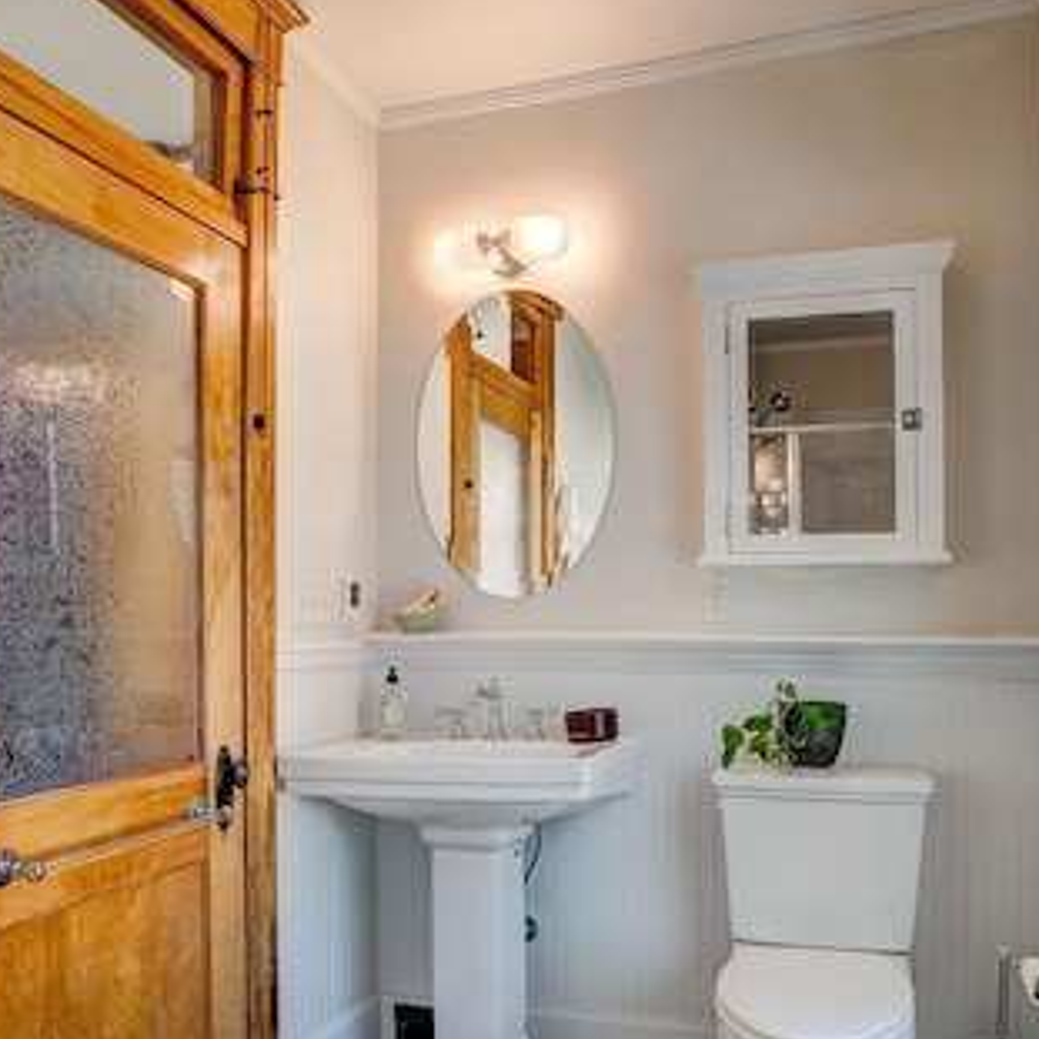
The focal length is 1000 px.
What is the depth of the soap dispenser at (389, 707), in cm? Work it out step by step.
Edges: (392, 666), (391, 739)
True span ≈ 19.0 cm
Apparent span = √((392 − 391)² + (739 − 666)²) = 73 px
Depth = focal length × true span / apparent span = 1000 × 19.0 / 73 = 260.3 cm
